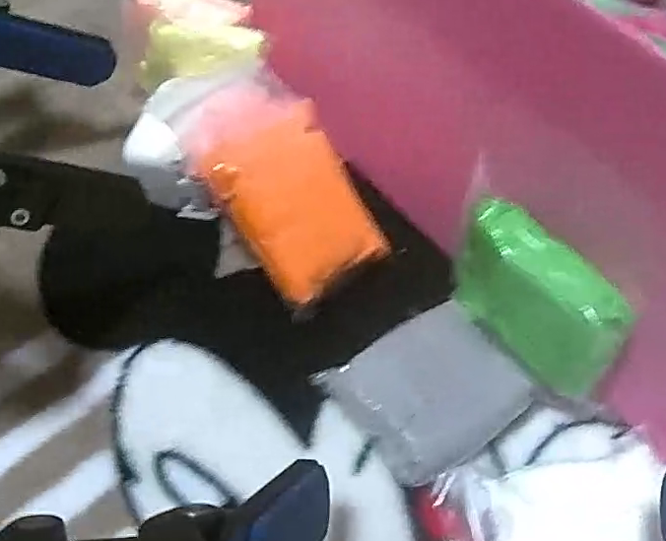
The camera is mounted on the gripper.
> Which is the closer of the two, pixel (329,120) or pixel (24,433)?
pixel (24,433)
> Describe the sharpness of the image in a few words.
Soft and slightly blurry.
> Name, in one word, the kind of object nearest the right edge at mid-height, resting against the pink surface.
Packet
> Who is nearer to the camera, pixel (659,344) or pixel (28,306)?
pixel (659,344)
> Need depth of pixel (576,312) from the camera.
approximately 17.2 centimeters
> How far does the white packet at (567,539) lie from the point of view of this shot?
approximately 17.2 centimeters
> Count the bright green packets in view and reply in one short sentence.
There is one bright green packet.
